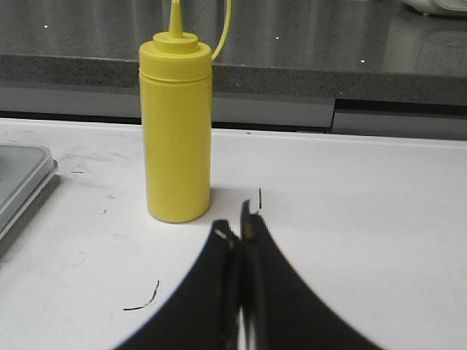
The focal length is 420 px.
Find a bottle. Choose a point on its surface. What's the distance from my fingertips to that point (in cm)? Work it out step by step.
Where the fingertips would meet: pixel (241, 250), depth ≈ 11.7 cm
Bottle: pixel (175, 76), depth ≈ 33.9 cm
Ahead = object depth - fingertip depth = 33.9 - 11.7 = 22.2 cm
Right of the fingertips ≈ -4.7 cm
Down from the fingertips ≈ -7.9 cm
Total distance = sqrt(ahead^2 + right^2 + down^2) = sqrt(22.2^2 + (-4.7)^2 + (-7.9)^2) = 24.0 cm
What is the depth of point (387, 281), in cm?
34.8
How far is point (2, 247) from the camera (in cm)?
36.6
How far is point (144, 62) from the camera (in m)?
0.340
